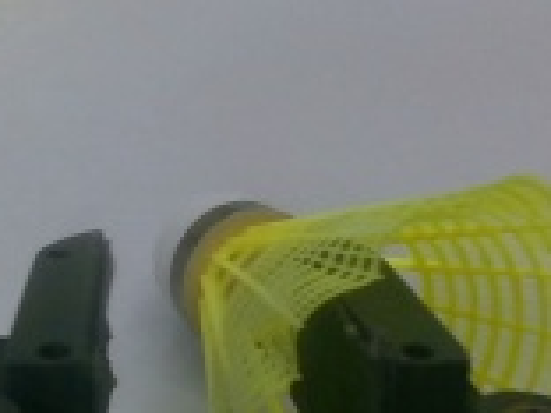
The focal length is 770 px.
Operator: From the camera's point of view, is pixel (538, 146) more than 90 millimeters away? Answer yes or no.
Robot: yes
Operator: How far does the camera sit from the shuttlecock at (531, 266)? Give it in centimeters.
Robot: About 13.9 centimeters from the camera.
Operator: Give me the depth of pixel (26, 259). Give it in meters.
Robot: The depth is 0.160 meters.
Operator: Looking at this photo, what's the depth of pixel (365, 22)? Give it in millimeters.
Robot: Approximately 225 millimeters.
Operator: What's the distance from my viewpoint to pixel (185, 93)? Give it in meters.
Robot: That's 0.201 meters.
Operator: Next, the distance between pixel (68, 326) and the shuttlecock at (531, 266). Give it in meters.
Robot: About 0.088 meters, straight-line.
